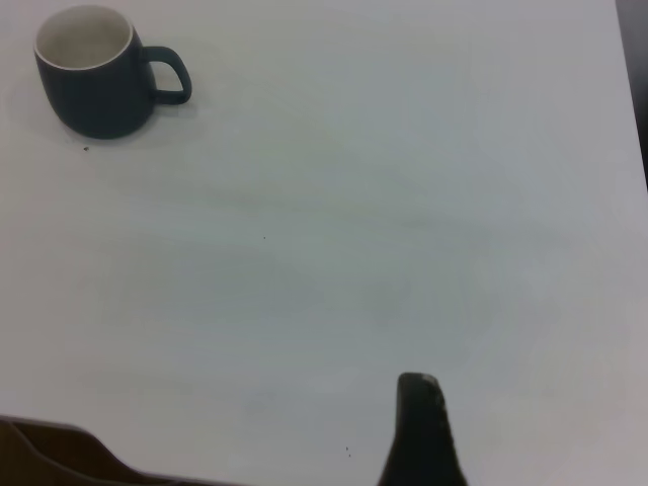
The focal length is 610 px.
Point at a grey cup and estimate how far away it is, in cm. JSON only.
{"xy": [93, 75], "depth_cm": 50.1}
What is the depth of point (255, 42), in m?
0.640
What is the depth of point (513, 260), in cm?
52.9
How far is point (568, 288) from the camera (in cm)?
51.8
